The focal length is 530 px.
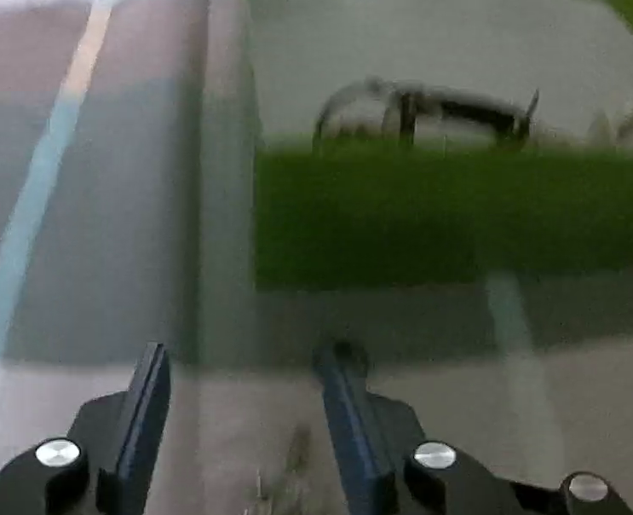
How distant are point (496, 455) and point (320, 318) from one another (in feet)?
0.275

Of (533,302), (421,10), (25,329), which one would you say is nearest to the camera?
(25,329)

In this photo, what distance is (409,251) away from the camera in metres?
0.189

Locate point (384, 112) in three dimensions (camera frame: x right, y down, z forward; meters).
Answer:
(0.032, -0.065, 0.231)

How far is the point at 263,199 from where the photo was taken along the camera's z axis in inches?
6.15

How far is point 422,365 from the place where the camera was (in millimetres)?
189

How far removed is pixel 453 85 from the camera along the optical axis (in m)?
0.278

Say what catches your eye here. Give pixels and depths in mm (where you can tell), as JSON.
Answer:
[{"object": "dark cord necklace", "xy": [422, 109]}, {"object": "green tray", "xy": [499, 211], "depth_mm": 175}]

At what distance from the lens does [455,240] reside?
186mm

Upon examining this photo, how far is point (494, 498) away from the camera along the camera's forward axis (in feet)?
0.229

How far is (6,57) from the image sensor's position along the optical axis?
27.2 cm

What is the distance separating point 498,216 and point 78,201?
173 millimetres

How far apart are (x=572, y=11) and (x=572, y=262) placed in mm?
211

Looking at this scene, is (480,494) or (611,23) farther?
(611,23)

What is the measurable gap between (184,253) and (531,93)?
217 millimetres

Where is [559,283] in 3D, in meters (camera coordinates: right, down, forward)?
(0.110, 0.013, 0.218)

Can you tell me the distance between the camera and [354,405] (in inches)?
3.80

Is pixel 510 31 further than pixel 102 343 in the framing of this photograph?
Yes
